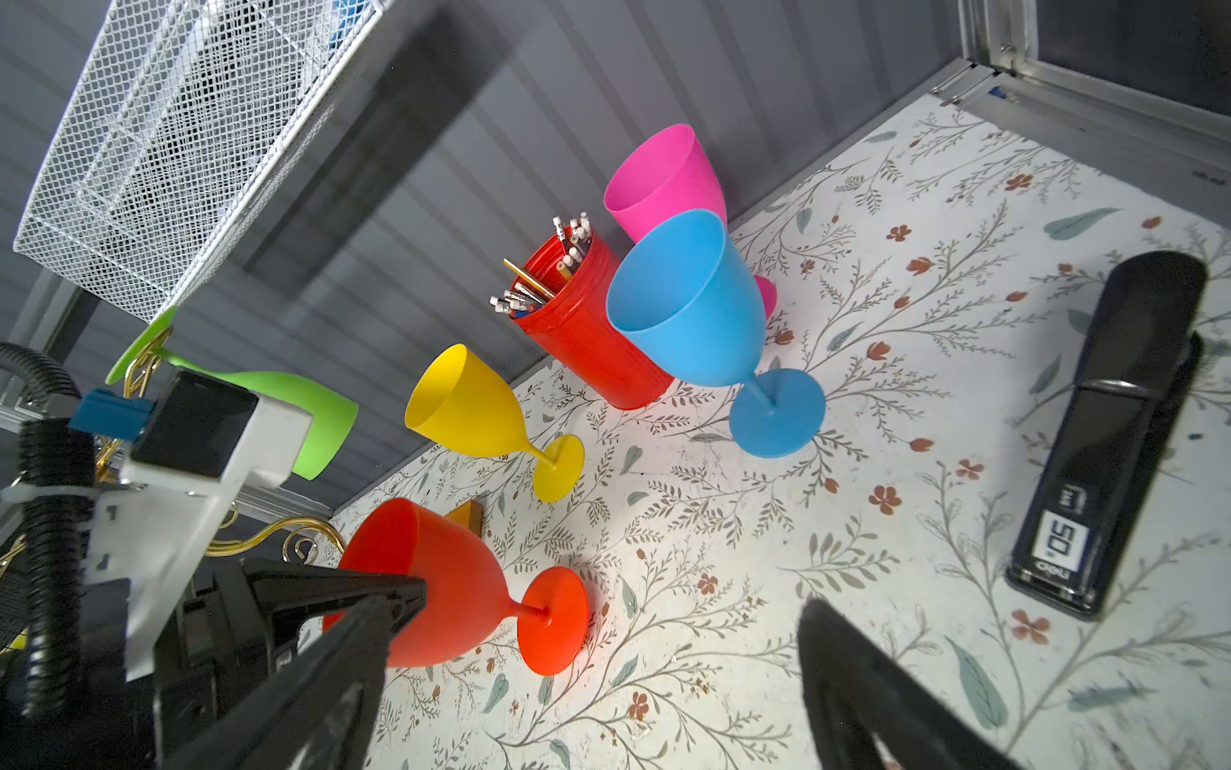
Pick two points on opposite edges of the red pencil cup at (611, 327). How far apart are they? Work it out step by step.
Real span ≈ 18.3 cm
Endpoints: (531, 257), (672, 381)
Span in the image = √((672 - 531)² + (381 - 257)²) = 188 px
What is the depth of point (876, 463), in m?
0.281
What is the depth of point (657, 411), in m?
0.431
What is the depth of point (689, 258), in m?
0.286
